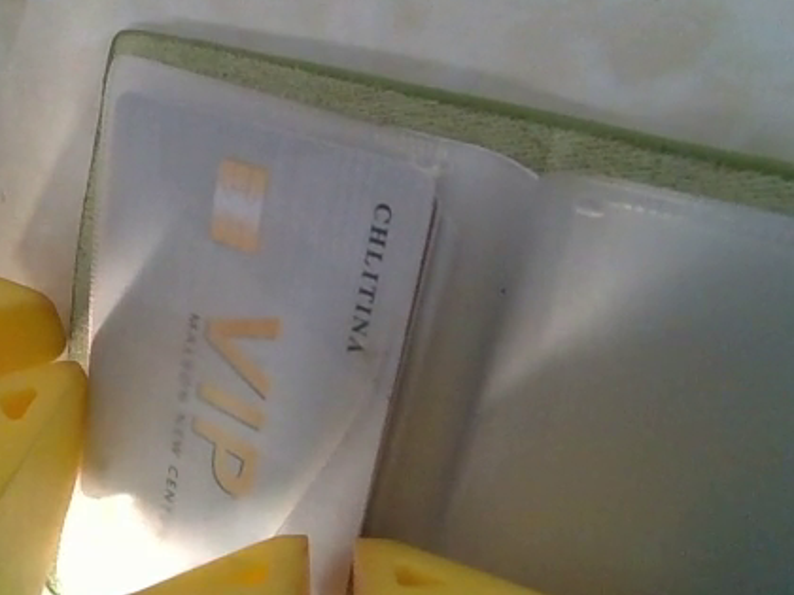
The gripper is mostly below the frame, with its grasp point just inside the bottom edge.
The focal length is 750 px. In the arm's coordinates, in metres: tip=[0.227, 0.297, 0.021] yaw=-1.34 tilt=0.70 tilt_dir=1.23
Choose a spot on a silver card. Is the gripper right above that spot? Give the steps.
Silver card: pixel (237, 380)
Where the gripper would land: (347, 565)
Error right in the picture: about -0.017 m
Error up in the picture: about 0.023 m
Picture right, in the arm's axes = (cos(yaw), sin(yaw)) = (cos(-1.34), sin(-1.34)) = (0.229, -0.973)
Picture up, in the arm's axes = (-sin(yaw), cos(yaw)) = (0.973, 0.229)
Move = error right * picture right + error up * picture up = -0.017 * (0.229, -0.973) + 0.023 * (0.973, 0.229) = (0.018, 0.022) m
Target = tip + move = (0.227, 0.297) + (0.018, 0.022) = (0.245, 0.319) m
Distance to move = sqrt(0.018^2 + 0.022^2) = 0.028 m
Lined up (within 0.02 m)? 0.028 >= 0.02, so no
